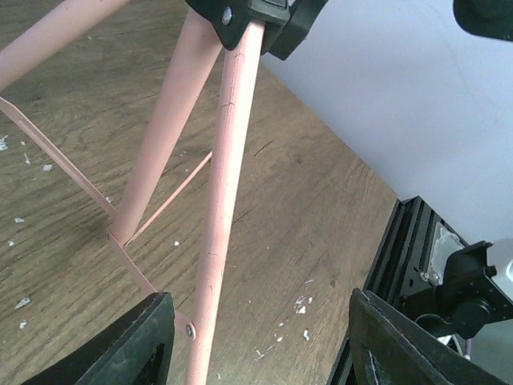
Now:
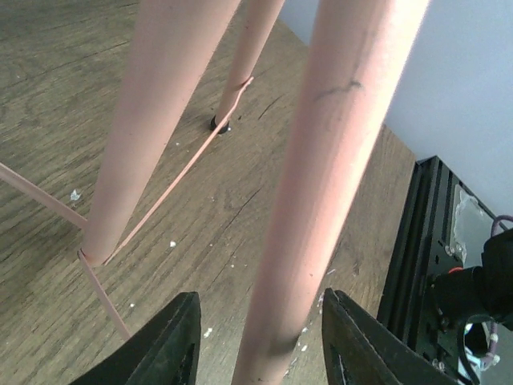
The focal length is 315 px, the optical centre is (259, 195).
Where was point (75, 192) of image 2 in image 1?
[108, 198]
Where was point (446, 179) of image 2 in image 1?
[428, 216]
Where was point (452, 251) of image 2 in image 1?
[427, 277]
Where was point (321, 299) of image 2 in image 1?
[297, 302]
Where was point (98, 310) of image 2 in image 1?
[117, 284]
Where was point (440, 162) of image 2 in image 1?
[422, 202]
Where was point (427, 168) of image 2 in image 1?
[410, 207]
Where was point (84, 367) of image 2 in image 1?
[102, 323]
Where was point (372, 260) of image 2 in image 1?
[348, 277]
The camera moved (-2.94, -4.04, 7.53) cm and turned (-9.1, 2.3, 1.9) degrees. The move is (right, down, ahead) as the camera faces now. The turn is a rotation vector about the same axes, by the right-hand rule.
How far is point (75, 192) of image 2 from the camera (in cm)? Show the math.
Match in image 1: (108, 198)
Lens distortion: small
Corrected for the turn = (108, 198) rotated by (9.1, -2.3, -1.9) degrees = (90, 153)
Parallax in y = 153 − 192 = -39 px
Pixels from centre = 153 − 195 = -42 px
Depth = (focal length × move down − pixels from centre × move ahead) / parallax = (315 × (-4.04) − (-42) × 7.53) / (-39) = (-1272.6 − (-316.26)) / (-39) = -956.34 / (-39) = 24.5 cm
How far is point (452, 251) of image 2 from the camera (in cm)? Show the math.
Match in image 1: (427, 277)
Lens distortion: small
Corrected for the turn = (427, 277) rotated by (9.1, -2.3, -1.9) degrees = (409, 219)
Parallax in x = 409 − 452 = -43 px
Pixels from centre = 409 − 259 = 150 px
Depth = (focal length × move right − pixels from centre × move ahead) / parallax = (315 × (-2.94) − 150 × 7.53) / (-43) = (-926.1 − 1129.5) / (-43) = -2055.6 / (-43) = 47.8 cm
